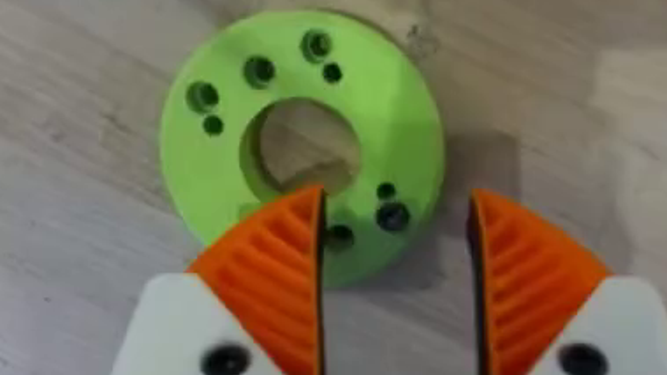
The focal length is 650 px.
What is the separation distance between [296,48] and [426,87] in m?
0.040

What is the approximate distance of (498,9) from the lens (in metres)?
0.205

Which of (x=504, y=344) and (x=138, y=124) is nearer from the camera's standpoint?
(x=504, y=344)

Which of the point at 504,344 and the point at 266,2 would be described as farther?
the point at 266,2

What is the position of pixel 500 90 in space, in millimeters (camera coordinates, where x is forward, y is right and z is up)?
(211, 55, 32)

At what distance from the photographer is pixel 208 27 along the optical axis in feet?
0.707

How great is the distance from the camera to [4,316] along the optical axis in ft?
0.826

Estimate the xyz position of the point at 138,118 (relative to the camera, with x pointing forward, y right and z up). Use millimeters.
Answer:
(226, -65, 23)

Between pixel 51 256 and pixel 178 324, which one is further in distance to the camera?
pixel 51 256

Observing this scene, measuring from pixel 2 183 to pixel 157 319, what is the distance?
0.365 ft

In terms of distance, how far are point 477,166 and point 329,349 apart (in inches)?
3.44

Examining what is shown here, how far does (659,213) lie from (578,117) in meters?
0.046

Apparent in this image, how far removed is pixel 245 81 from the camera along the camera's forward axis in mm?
198

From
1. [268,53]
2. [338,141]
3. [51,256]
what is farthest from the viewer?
[51,256]

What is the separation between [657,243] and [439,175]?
8.6 cm

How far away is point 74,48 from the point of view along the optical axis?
0.222m

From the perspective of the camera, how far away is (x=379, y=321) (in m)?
0.237

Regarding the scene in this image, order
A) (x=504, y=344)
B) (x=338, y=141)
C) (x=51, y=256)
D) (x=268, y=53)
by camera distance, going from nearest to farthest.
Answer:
1. (x=504, y=344)
2. (x=268, y=53)
3. (x=338, y=141)
4. (x=51, y=256)

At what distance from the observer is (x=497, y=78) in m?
0.210

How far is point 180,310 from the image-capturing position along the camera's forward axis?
6.40 inches

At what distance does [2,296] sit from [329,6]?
16.0cm

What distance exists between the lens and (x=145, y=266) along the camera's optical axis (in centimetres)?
24.1

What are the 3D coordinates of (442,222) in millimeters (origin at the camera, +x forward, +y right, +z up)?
(225, 38, -12)
